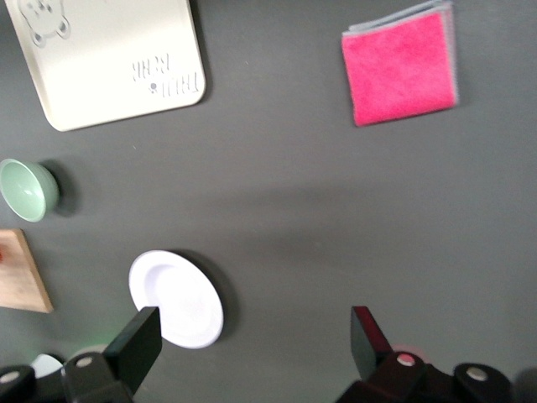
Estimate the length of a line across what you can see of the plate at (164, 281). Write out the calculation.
Actual size ~ 22.5 cm
Opposite edges: (138, 256), (215, 341)
Size in pixels = sqrt((215 - 138)**2 + (341 - 256)**2) = 115 px
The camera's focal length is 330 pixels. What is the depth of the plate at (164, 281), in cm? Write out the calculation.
Distance = focal length * actual size / size in pixels = 330 * 22.5 / 115 = 64.6 cm
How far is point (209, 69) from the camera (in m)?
0.50
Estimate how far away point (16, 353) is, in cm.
104.4
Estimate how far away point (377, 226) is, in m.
0.48
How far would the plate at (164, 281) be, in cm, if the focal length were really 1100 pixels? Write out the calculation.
Distance = focal length * actual size / size in pixels = 1100 * 22.5 / 115 = 215.2 cm
